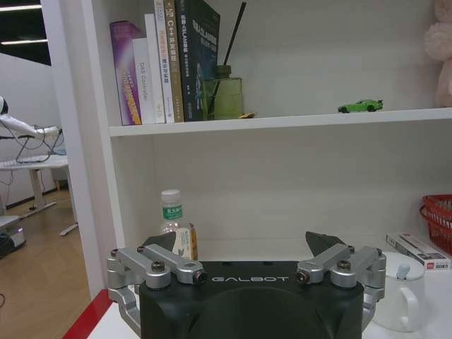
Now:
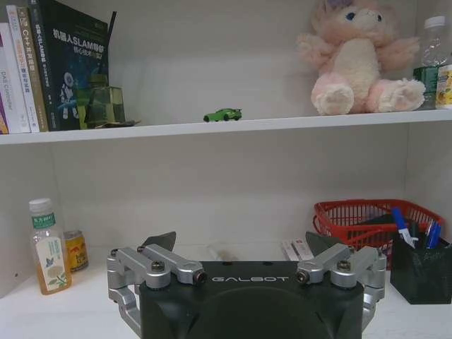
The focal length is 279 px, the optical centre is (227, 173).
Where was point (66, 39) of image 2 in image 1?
[198, 30]
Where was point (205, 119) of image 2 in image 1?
[340, 110]
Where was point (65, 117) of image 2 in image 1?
[198, 108]
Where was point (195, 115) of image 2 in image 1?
[302, 108]
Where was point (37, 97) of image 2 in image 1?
[175, 87]
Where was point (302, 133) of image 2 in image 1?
[411, 126]
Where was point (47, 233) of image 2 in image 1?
[176, 224]
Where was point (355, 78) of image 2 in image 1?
out of view
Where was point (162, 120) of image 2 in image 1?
[269, 113]
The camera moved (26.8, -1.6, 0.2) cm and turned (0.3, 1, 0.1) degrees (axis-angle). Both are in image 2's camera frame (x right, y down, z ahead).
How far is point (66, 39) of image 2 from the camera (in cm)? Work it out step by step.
Match in image 1: (198, 30)
Lens distortion: small
With the camera's turn undone = (198, 30) rotated by (-0.3, -1, -0.1) degrees = (193, 32)
Shift in x = 193 - 66 = 127 px
Pixels from centre = 193 - 227 = -34 px
Depth = (focal length × move right - pixels from centre × move ahead) / shift = (279 × 26.8 - (-34) × 0.2) / 127 = (7477.2 - (-6.8)) / 127 = 7484 / 127 = 58.9 cm
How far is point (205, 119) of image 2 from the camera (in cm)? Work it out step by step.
Match in image 1: (340, 110)
Lens distortion: small
With the camera's turn undone = (340, 110) rotated by (-0.3, -1, -0.1) degrees = (334, 112)
Shift in x = 334 - 205 = 129 px
Pixels from centre = 334 - 227 = 107 px
Depth = (focal length × move right - pixels from centre × move ahead) / shift = (279 × 26.8 - 107 × 0.2) / 129 = (7477.2 - 21.4) / 129 = 7455.8 / 129 = 57.8 cm
